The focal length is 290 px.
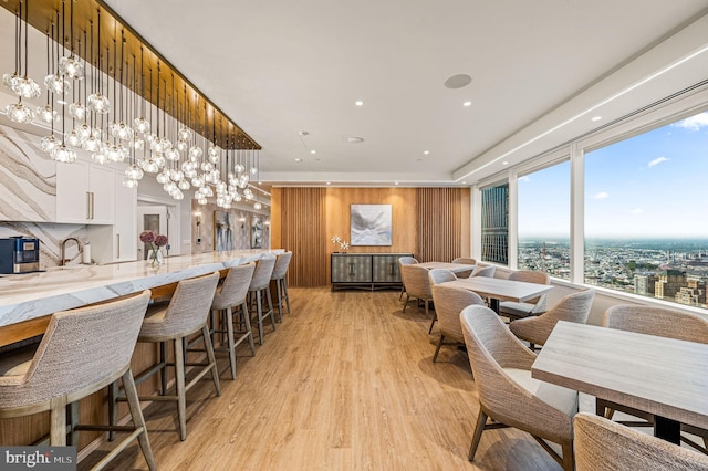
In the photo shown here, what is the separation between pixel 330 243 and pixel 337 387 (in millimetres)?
5064

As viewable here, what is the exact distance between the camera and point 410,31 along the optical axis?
2.13 m

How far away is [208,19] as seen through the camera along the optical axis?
2.01m

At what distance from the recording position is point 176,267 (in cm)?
250

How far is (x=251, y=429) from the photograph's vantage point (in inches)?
79.9

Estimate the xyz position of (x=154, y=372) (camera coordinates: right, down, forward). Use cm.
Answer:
(-148, 101, 217)

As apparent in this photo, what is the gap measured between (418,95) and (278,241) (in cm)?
537

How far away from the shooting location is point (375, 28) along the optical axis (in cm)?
210

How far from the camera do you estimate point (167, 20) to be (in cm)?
203

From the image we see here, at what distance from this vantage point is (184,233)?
294 inches

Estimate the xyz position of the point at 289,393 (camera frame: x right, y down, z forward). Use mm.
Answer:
(-551, 1341, 2494)

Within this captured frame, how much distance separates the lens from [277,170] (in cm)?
680

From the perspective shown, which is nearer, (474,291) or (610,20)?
(610,20)

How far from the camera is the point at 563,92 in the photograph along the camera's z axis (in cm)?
304

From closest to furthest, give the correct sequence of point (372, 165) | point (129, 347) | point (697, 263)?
point (129, 347) → point (697, 263) → point (372, 165)

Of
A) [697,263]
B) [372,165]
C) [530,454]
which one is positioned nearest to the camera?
[530,454]

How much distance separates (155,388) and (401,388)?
2.03 meters

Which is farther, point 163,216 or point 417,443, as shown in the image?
point 163,216

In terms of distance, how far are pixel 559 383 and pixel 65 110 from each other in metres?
5.33

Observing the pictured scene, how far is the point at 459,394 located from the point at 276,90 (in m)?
3.33

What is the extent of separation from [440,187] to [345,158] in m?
3.00

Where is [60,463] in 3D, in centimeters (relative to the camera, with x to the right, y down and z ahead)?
(-132, 103, 132)

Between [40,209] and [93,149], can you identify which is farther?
[40,209]
